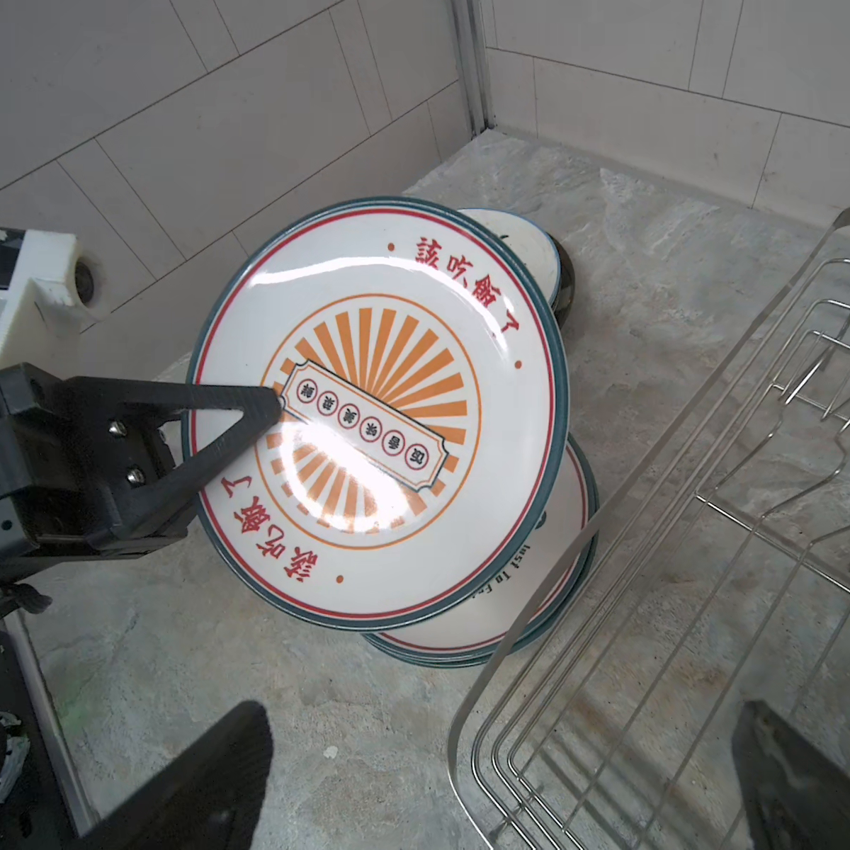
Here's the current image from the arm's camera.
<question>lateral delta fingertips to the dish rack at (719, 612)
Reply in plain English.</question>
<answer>My estimate is 150 mm to the right.</answer>
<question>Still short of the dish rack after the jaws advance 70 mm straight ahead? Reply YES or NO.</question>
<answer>YES</answer>
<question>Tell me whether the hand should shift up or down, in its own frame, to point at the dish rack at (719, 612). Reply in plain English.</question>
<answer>It's down.</answer>
